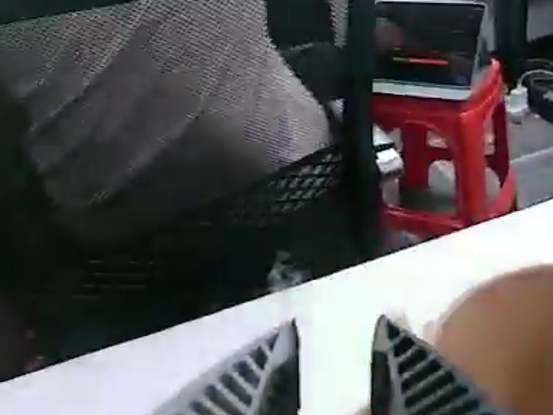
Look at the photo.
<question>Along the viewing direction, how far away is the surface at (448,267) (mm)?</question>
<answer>Maybe 450 mm.</answer>
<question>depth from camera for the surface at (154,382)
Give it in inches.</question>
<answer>It's roughly 17.1 in from the lens.</answer>
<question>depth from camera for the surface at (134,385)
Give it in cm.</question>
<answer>The depth is 43.7 cm.</answer>
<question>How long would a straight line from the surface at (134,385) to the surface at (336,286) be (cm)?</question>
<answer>15.1 cm</answer>
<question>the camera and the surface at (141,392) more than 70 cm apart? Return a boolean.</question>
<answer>false</answer>
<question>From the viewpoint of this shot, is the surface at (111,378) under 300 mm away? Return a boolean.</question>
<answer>false</answer>
